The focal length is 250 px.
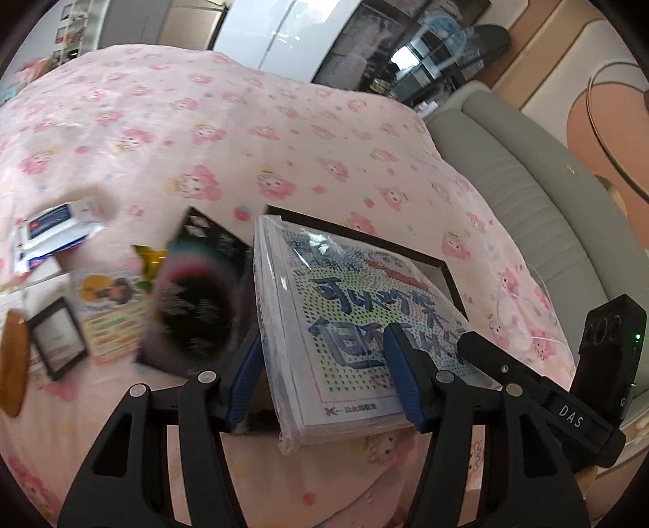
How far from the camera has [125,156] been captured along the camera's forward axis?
1.004 feet

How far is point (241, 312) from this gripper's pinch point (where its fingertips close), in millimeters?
168

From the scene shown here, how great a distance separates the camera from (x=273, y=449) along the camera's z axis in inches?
8.26

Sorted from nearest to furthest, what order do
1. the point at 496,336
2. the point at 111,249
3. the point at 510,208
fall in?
the point at 111,249
the point at 496,336
the point at 510,208

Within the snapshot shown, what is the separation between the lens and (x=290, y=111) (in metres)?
0.693

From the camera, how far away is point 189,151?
0.384m

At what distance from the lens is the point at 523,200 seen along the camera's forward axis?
609 millimetres

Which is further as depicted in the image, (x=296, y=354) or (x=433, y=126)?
(x=433, y=126)

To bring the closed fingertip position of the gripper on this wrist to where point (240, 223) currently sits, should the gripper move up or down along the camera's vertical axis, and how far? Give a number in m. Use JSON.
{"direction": "up", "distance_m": 0.099}

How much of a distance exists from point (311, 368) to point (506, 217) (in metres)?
0.834

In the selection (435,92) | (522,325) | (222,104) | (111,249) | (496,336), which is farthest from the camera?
(435,92)

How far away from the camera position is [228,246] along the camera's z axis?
284mm

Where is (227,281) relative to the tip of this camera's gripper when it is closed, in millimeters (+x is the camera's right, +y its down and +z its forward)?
(-109, -18, 139)

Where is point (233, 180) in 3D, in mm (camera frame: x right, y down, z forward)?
(-158, -152, 405)

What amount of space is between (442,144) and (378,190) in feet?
2.173

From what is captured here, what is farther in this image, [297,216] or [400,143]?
[400,143]

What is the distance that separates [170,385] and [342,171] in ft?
1.851

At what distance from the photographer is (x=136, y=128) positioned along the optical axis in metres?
0.348

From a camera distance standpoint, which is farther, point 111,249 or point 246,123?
point 246,123

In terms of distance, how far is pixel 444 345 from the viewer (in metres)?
0.140

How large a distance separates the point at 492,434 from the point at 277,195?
446 mm

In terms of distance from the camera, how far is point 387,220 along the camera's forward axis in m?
0.522

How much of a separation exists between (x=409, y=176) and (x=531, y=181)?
49.6cm

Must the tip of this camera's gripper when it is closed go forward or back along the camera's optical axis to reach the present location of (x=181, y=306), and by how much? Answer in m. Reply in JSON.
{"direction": "forward", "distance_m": 0.083}

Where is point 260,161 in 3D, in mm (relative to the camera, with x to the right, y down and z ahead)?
(-129, -214, 469)

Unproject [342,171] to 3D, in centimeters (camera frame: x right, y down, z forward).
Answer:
(4.7, -23.3, 58.6)

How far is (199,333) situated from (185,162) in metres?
0.313
